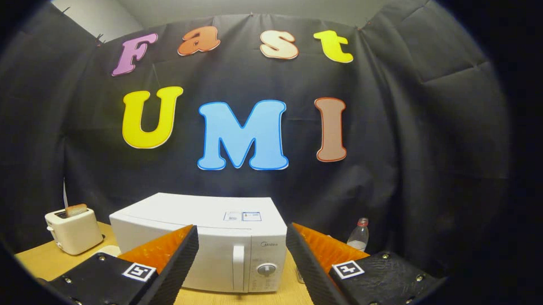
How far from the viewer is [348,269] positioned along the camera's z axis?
0.229 ft

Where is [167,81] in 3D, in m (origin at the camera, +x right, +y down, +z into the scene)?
(-0.450, -0.371, 0.667)

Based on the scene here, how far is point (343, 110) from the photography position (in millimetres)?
722

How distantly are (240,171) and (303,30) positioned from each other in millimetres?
864

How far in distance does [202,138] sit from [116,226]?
1.610ft

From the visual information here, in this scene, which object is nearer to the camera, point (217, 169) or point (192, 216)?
point (192, 216)

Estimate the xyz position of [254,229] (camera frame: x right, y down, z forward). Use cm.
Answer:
(-2.7, 16.4, 31.2)

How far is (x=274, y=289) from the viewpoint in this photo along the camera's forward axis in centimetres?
30.7

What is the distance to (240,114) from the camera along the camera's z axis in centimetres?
69.1

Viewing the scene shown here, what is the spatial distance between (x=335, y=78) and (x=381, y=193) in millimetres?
600

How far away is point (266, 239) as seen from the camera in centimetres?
29.4

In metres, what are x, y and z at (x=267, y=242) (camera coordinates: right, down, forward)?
(-0.002, 0.185, 0.294)

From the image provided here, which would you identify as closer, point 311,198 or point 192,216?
point 192,216

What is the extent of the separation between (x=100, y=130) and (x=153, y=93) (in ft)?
1.125

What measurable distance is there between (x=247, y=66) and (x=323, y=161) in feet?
1.798

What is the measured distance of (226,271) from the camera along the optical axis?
0.291 meters

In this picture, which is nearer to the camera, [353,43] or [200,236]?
[200,236]

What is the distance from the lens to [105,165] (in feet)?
1.880

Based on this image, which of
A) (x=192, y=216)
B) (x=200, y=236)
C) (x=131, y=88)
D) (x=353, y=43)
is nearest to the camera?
(x=200, y=236)

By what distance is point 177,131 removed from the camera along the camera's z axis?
659 mm

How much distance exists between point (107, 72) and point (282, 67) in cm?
92.5

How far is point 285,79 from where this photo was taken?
0.713 m

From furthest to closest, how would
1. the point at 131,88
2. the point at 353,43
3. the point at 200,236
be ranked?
the point at 353,43, the point at 131,88, the point at 200,236
